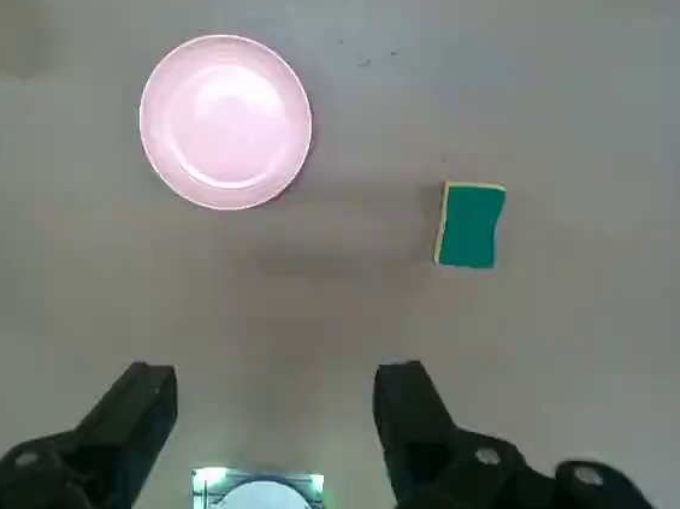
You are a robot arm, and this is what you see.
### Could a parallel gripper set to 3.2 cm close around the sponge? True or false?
false

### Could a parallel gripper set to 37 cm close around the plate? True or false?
true

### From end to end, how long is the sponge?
10.2 cm

